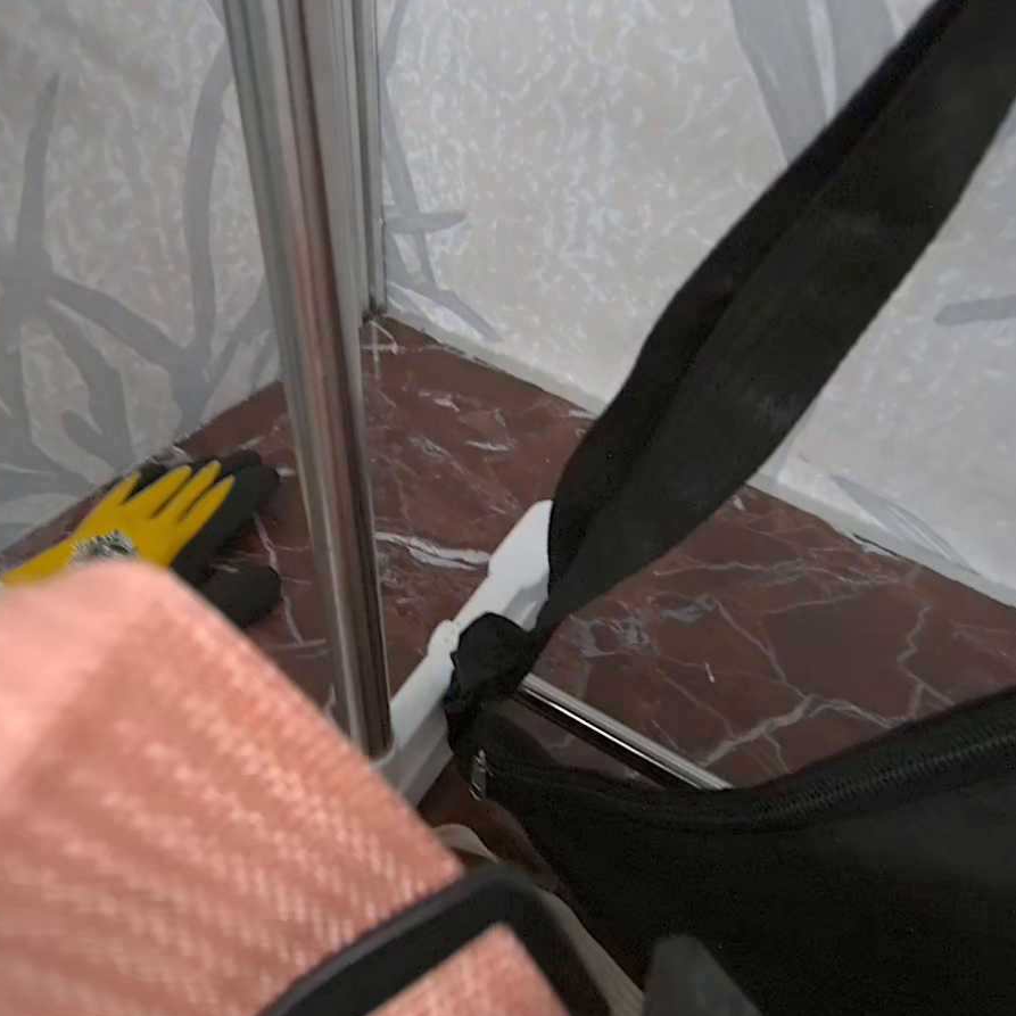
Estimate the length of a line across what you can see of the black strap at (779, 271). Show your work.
True span ≈ 3.0 cm
Endpoints: (728, 234), (861, 332)
Apparent span = √((861 − 728)² + (332 − 234)²) = 165 px
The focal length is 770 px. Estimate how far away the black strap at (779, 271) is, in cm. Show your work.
Distance from the camera = focal length × true span ÷ apparent span = 770 × 3.0 ÷ 165 = 14.0 cm
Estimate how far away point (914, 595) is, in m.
0.46
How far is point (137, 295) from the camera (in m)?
0.57
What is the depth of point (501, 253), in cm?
62.6
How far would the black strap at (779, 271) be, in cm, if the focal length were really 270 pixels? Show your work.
Distance from the camera = focal length × true span ÷ apparent span = 270 × 3.0 ÷ 165 = 4.9 cm
